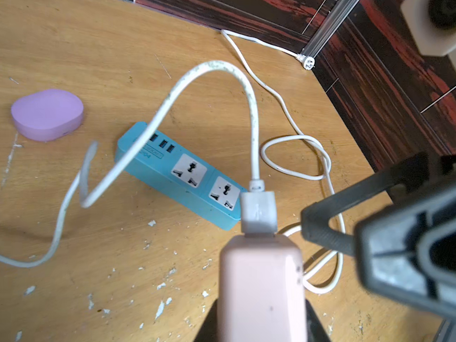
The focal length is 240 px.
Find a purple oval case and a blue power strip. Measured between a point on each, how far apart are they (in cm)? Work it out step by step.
Purple oval case: pixel (47, 112), depth ≈ 23.4 cm
Blue power strip: pixel (165, 166), depth ≈ 26.6 cm
Gap across the image ≈ 11.5 cm
Depth gap = 26.6 − 23.4 = 3.2 cm
Total distance = √(gap across the image² + depth gap²) = √(11.5² + 3.2²) = 11.9 cm
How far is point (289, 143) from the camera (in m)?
0.47
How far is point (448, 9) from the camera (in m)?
0.10
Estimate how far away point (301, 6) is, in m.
0.64
